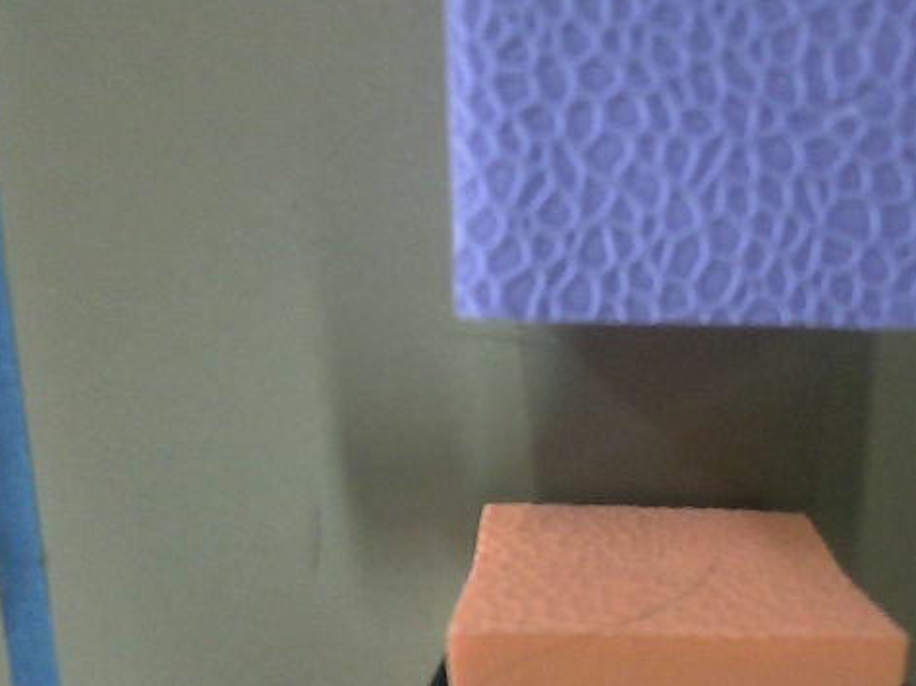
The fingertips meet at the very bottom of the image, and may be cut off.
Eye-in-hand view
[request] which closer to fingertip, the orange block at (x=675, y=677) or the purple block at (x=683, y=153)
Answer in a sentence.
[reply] Of the purple block at (x=683, y=153) and the orange block at (x=675, y=677), the fingertips are closer to the orange block.
